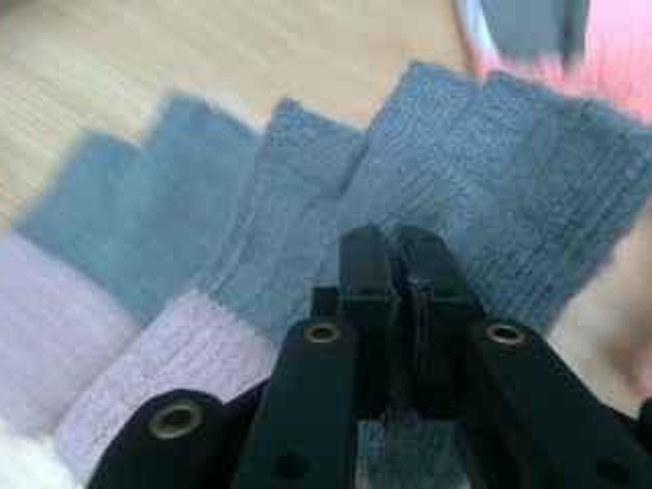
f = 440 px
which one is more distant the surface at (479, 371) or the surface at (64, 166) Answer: The surface at (64, 166).
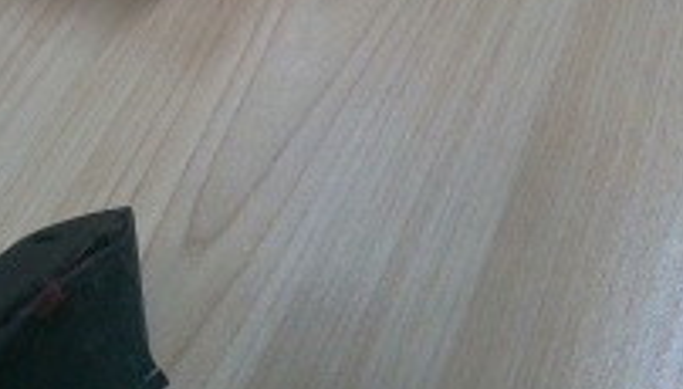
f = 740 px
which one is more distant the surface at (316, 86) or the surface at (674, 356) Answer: The surface at (316, 86).
